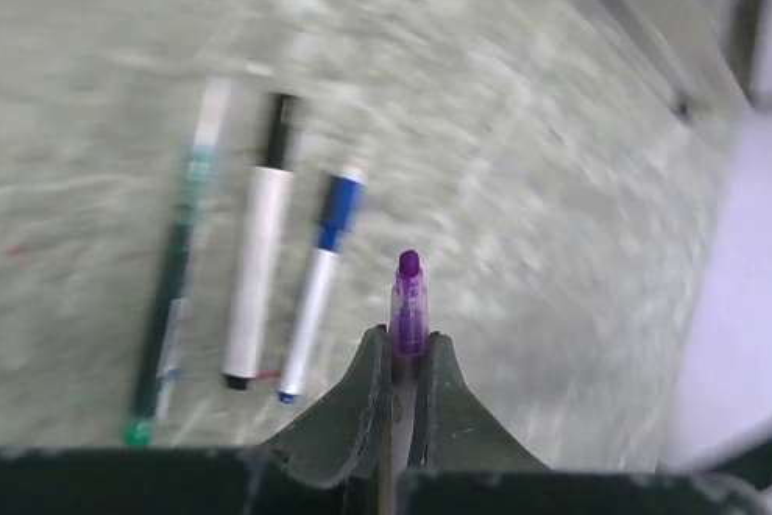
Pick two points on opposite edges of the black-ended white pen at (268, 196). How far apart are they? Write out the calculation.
Actual size ~ 12.3 cm
Edge pixels: (240, 388), (284, 94)
Size in pixels = sqrt((284 - 240)**2 + (388 - 94)**2) = 297 px
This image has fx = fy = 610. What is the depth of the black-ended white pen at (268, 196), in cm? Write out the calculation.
Depth = focal length * actual size / size in pixels = 610 * 12.3 / 297 = 25.3 cm
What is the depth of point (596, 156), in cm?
45.7
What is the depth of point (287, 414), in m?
0.28
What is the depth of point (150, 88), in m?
0.21
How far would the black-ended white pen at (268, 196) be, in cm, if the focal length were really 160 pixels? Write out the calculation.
Depth = focal length * actual size / size in pixels = 160 * 12.3 / 297 = 6.6 cm
